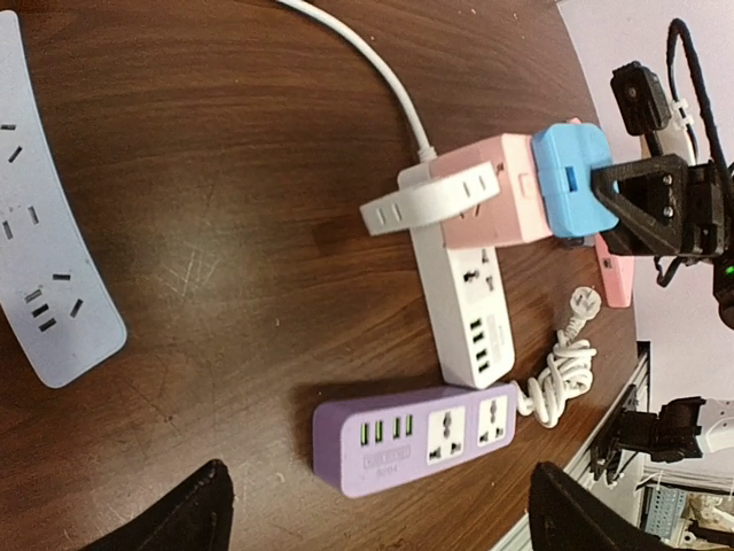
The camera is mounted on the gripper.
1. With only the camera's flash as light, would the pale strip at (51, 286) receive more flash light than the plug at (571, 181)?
Yes
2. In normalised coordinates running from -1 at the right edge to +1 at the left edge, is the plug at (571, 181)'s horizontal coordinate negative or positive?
Negative
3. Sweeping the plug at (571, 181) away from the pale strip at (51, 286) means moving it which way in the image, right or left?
Right
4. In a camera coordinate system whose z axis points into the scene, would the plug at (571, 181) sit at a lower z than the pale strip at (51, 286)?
No
